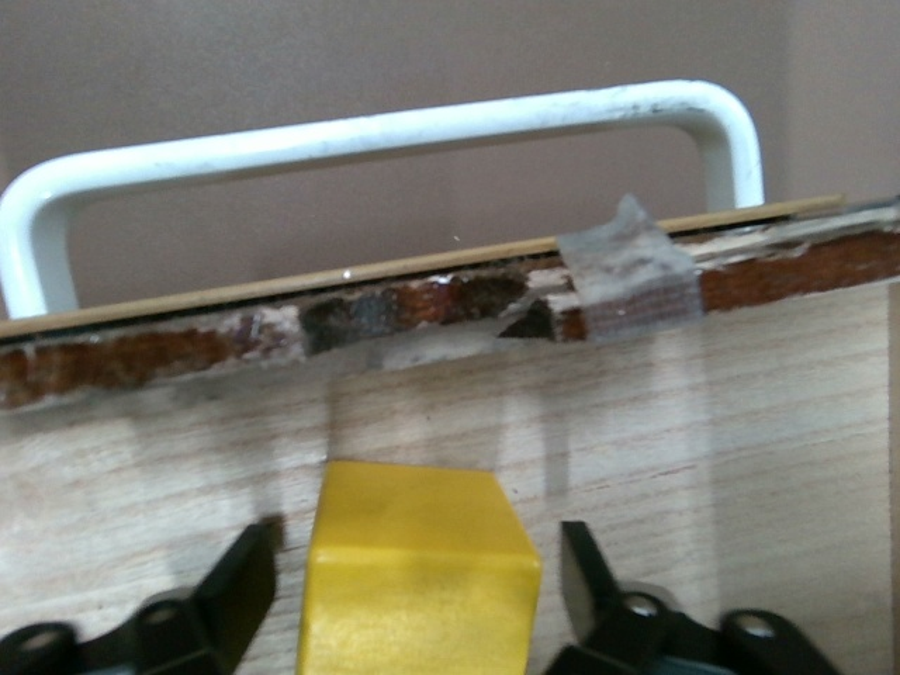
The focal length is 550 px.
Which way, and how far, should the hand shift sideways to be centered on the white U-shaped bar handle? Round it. 7 centimeters to the left
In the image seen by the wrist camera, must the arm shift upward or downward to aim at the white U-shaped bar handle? up
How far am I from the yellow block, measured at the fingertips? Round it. 5 centimeters
